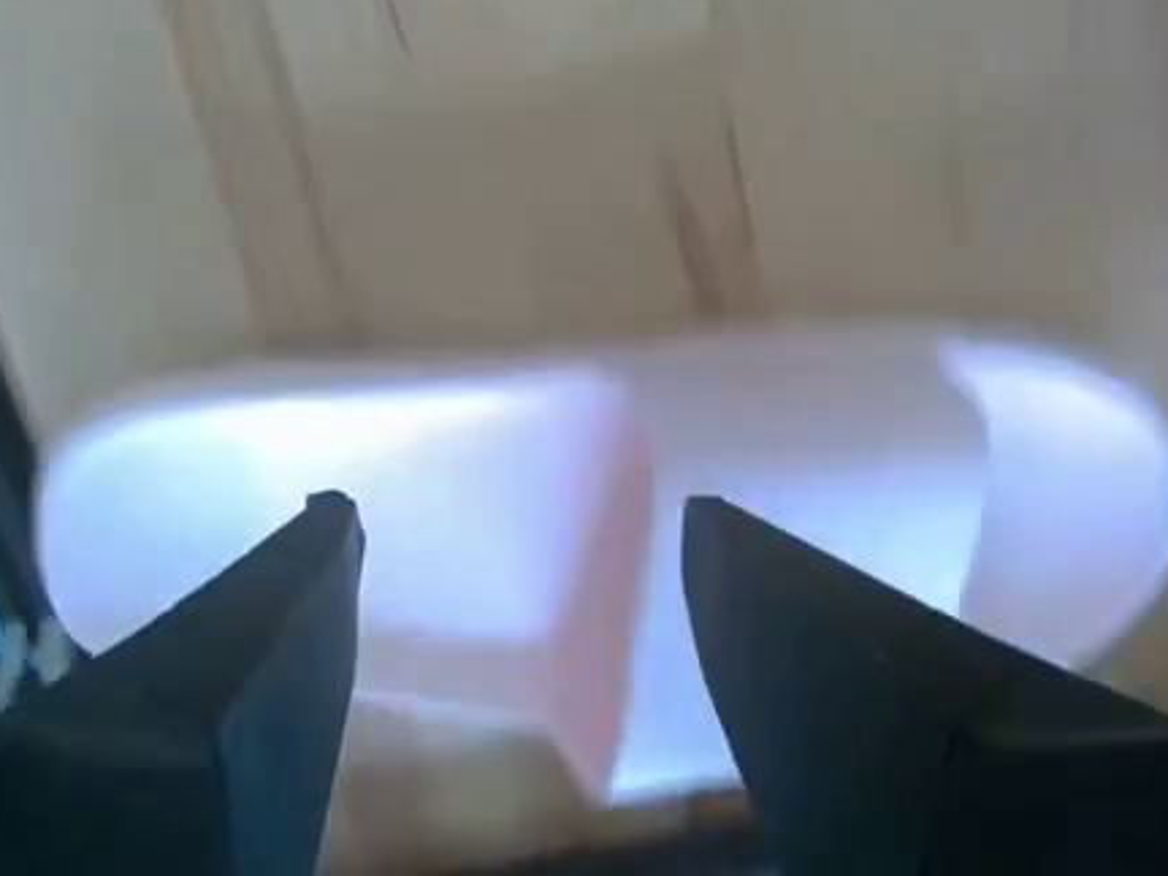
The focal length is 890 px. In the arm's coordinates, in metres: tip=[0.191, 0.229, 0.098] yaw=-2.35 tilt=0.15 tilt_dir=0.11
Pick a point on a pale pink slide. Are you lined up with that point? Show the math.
Pale pink slide: pixel (624, 576)
Where the gripper would land: (555, 383)
Error right in the picture ≈ 0.015 m
Error up in the picture ≈ -0.037 m
Picture right, in the arm's axes = (cos(yaw), sin(yaw)) = (cos(-2.35), sin(-2.35)) = (-0.703, -0.711)
Picture up, in the arm's axes = (-sin(yaw), cos(yaw)) = (0.711, -0.703)
Move = error right · picture right + error up · picture up = 0.015 · (-0.703, -0.711) + (-0.037) · (0.711, -0.703) = (-0.037, 0.015) m
Goal = tip + move = (0.191, 0.229) + (-0.037, 0.015) = (0.154, 0.244) m
Distance to move = √((-0.037)² + 0.015²) = 0.040 m
Lined up (within 0.02 m)? 0.040 ≥ 0.02, so no
